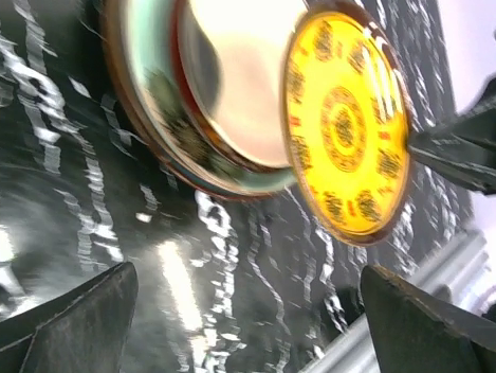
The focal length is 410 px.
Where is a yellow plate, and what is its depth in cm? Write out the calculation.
Position in the image: (345, 99)
Edges: (344, 1), (348, 241)
Span in the image = sqrt((348 - 344)**2 + (241 - 1)**2) = 240 px
Physical span ~ 14.6 cm
Depth = focal length * physical span / span in the image = 410 * 14.6 / 240 = 24.9 cm
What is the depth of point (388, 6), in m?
0.561
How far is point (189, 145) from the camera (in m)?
0.271
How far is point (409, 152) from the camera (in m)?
0.303
